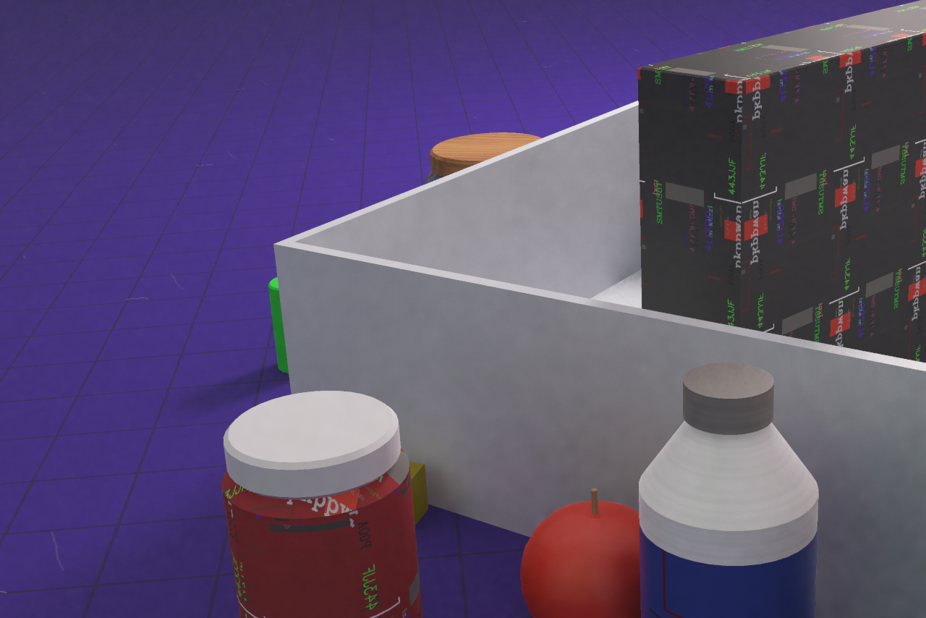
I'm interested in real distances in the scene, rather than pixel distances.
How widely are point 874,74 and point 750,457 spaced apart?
0.749ft

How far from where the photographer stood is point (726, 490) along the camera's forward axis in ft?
1.441

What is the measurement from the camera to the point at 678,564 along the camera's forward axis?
449 millimetres

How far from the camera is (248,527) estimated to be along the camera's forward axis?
49.1 cm

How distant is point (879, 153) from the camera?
606 millimetres

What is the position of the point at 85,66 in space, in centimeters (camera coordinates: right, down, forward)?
(-54.0, -34.7, 192.6)

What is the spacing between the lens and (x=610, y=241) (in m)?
0.906

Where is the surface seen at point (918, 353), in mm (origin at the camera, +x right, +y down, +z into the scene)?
(226, 22, 668)

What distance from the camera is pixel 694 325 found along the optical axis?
1.729 feet

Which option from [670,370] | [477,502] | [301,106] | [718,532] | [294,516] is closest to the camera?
[718,532]

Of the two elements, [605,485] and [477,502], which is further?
[477,502]

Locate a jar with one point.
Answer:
(320, 509)

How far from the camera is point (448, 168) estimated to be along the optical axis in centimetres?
89.5

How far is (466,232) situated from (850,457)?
0.324 metres

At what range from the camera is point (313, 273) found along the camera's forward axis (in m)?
0.651

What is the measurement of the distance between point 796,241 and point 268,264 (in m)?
0.526

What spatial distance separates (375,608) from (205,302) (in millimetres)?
485

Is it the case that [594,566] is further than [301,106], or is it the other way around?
[301,106]
